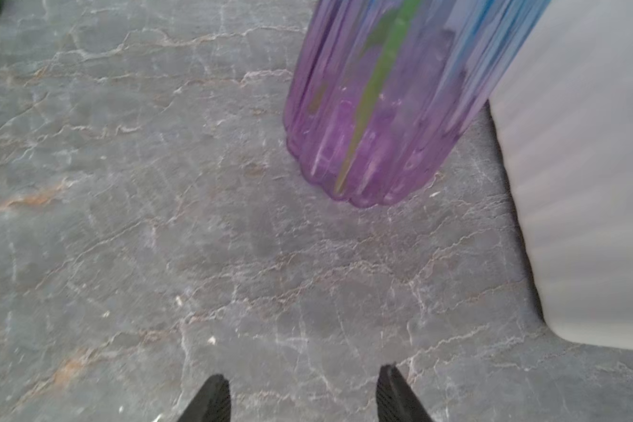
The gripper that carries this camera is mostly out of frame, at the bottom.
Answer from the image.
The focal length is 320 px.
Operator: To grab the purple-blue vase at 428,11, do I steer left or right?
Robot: My answer: right.
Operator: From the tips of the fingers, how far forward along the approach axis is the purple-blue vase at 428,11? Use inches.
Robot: That'd be 2.9 in.
